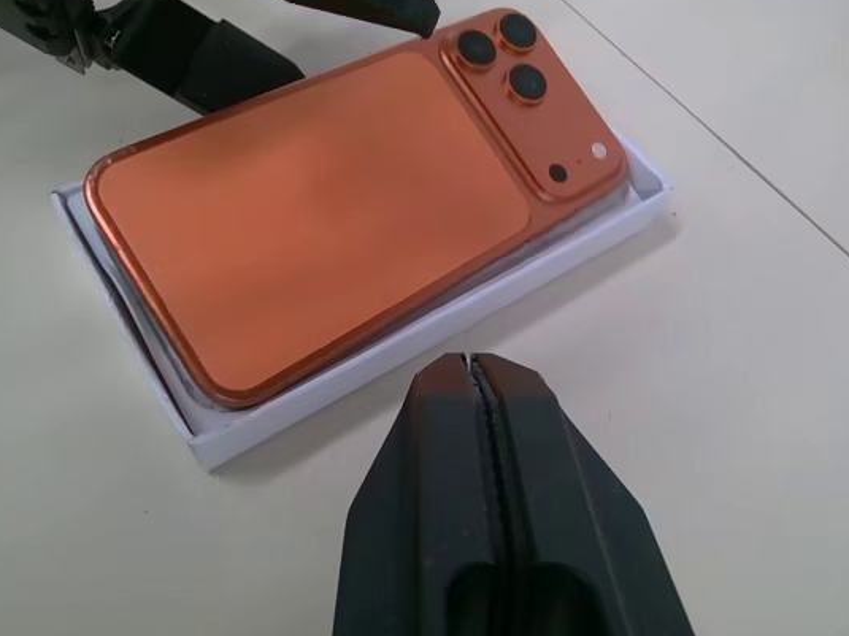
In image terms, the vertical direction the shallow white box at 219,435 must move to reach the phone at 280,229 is up.
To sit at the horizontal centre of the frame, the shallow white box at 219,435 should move right.
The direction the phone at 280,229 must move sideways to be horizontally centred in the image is right.
